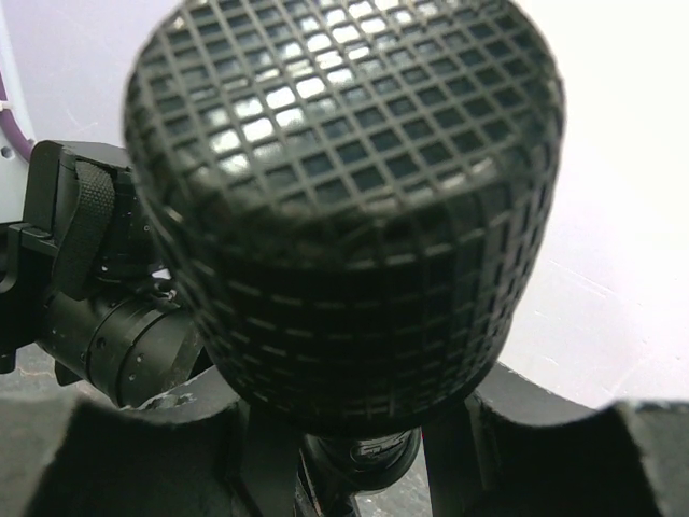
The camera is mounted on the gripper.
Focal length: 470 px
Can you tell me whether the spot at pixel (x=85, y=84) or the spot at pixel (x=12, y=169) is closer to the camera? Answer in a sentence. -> Looking at the spot at pixel (x=85, y=84) and the spot at pixel (x=12, y=169), the camera sits closer to the spot at pixel (x=12, y=169).
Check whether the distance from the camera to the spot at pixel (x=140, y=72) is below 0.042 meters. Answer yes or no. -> No.
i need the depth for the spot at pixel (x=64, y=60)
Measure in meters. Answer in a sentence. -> The depth of the spot at pixel (x=64, y=60) is 0.609 meters.
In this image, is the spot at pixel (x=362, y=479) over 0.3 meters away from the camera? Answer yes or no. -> No.
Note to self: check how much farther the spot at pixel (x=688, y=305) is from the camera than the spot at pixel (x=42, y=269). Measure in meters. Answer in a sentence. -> Seen from the camera, the spot at pixel (x=688, y=305) lies further off than the spot at pixel (x=42, y=269) by about 0.317 meters.
